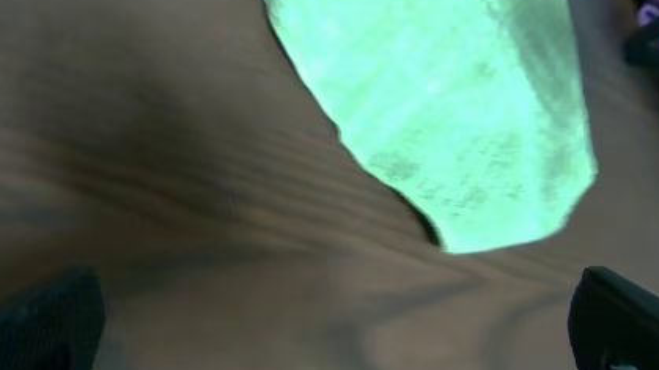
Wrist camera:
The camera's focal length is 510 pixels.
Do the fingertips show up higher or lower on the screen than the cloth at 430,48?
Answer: Lower
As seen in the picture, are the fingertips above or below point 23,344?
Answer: Above
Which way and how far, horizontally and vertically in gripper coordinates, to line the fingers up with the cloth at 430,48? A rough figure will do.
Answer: 60 millimeters right, 30 millimeters down
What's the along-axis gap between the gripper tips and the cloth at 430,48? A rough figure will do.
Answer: About 223 millimeters
